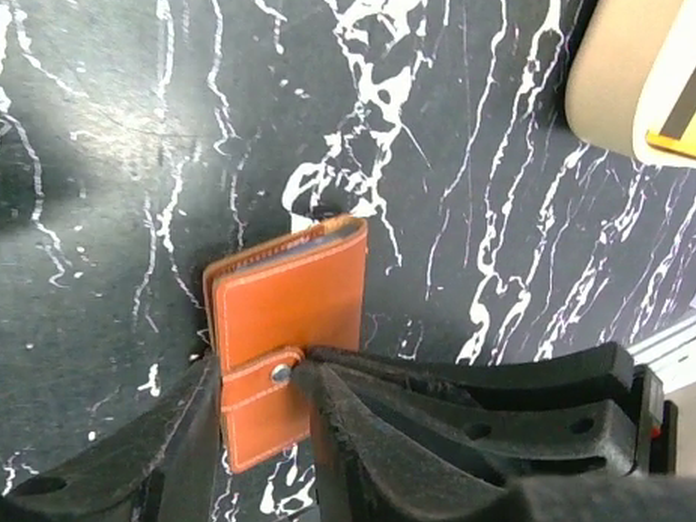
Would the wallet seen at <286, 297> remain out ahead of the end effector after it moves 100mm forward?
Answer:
No
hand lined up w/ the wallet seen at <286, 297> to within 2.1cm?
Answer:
No
